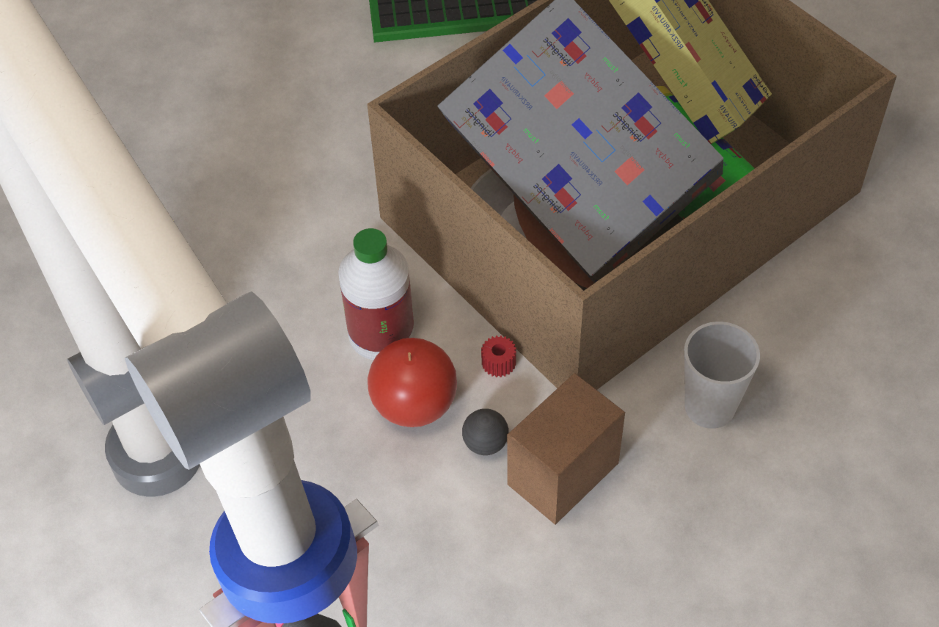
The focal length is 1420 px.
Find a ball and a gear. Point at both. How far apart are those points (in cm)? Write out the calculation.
Ball: pixel (485, 432), depth ≈ 128.0 cm
Gear: pixel (498, 356), depth ≈ 134.7 cm
Difference in the image plane ≈ 6.7 cm
Depth difference = 134.7 − 128.0 = 6.7 cm
Straight-line distance = √(difference in the image plane² + depth difference²) = √(6.7² + 6.7²) = 9.5 cm
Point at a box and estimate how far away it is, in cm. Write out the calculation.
Pixel: (582, 138)
Edges: (502, 47), (663, 225)
Apparent span = √((663 − 502)² + (225 − 47)²) = 240 px
Physical span ≈ 22.1 cm
Distance from the camera = focal length × physical span / apparent span = 1420 × 22.1 / 240 = 130.8 cm
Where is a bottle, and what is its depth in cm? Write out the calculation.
Pixel: (375, 294)
Edges: (342, 298), (410, 288)
Apparent span = √((410 − 342)² + (298 − 288)²) = 69 px
Physical span ≈ 6.3 cm
Distance from the camera = focal length × physical span / apparent span = 1420 × 6.3 / 69 = 129.7 cm
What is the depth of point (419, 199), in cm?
136.5
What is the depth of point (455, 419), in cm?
133.5
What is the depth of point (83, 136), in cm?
74.8
